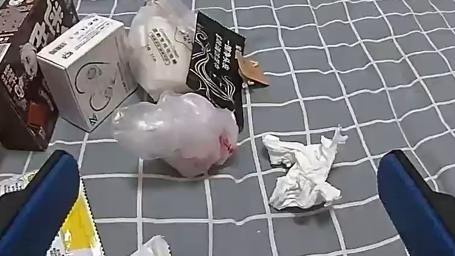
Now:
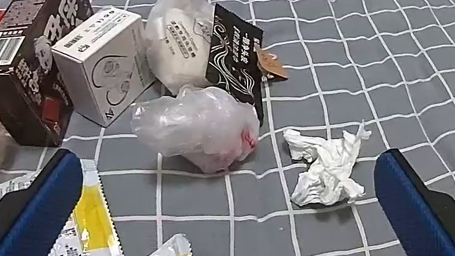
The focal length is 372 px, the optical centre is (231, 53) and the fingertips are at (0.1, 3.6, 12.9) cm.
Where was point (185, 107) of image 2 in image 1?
[163, 112]
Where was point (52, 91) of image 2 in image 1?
[37, 97]
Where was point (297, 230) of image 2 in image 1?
[275, 233]
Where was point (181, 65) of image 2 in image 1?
[162, 72]
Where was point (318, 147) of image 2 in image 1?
[296, 152]
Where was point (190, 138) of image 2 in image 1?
[169, 142]
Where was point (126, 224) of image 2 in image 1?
[108, 226]
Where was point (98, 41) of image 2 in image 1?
[81, 48]
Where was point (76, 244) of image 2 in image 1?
[59, 245]
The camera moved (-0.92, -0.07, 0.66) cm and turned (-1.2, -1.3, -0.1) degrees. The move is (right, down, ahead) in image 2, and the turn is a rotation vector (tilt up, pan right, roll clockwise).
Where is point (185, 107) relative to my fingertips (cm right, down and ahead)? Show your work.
Match in image 1: (163, 112)
Lens distortion: too large to triangulate
Depth by eye ≈ 23.4 cm
Right of the camera = (x − centre x) × depth / focal length = (185 − 231) × 23.4 / 372 = -2.9 cm
Down from the camera = (y − centre y) × depth / focal length = (107 − 53) × 23.4 / 372 = 3.4 cm
From the fingertips = (right, down, depth) − fingertips = (-2.9, 3.4, 23.4) − (0.1, 3.6, 12.9) = (-3.0, -0.2, 10.5) cm
Is that point where the fingertips would close? no
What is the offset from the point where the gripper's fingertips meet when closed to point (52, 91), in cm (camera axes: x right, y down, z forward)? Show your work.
Match in image 1: (37, 97)
Lens distortion: too large to triangulate
Depth by eye ≈ 26.6 cm
Right of the camera ≈ -14.0 cm
Down from the camera ≈ 3.0 cm
From the fingertips = (right, down, depth) − fingertips = (-14.0, 3.0, 26.6) − (0.1, 3.6, 12.9) = (-14.1, -0.6, 13.7) cm
Is that point where the fingertips would close? no
